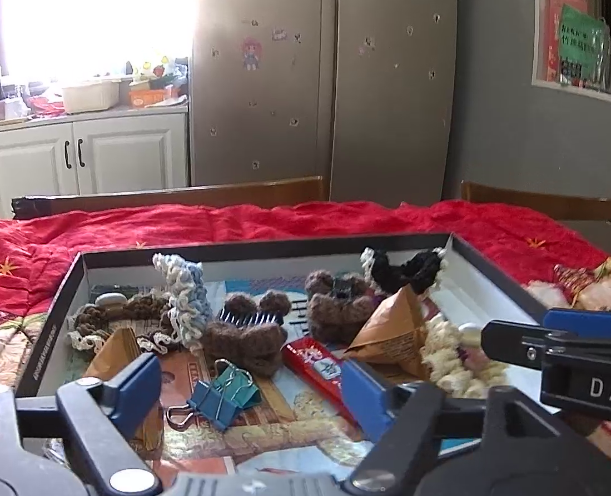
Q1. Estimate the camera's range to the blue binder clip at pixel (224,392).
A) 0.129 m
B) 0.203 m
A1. B) 0.203 m

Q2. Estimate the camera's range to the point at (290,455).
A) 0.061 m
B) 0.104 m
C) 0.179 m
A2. C) 0.179 m

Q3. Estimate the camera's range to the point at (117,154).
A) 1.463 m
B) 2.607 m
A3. A) 1.463 m

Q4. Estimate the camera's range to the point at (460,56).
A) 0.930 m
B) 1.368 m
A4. B) 1.368 m

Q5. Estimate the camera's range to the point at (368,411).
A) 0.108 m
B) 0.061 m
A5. A) 0.108 m

